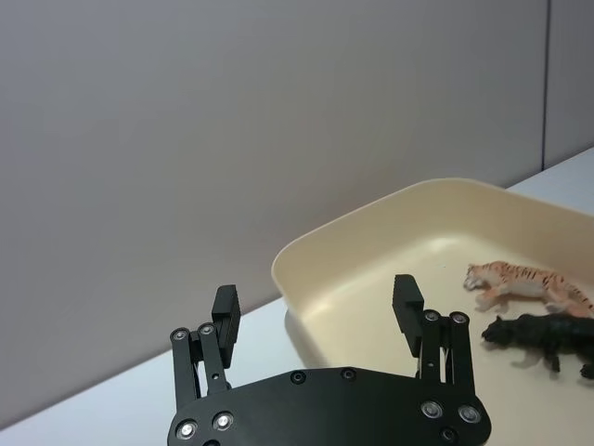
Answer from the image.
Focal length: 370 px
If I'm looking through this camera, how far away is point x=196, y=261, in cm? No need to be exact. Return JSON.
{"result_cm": 37}
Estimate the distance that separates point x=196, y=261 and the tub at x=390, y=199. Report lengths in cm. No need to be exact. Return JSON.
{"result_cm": 23}
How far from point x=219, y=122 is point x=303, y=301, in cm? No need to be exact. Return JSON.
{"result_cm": 20}
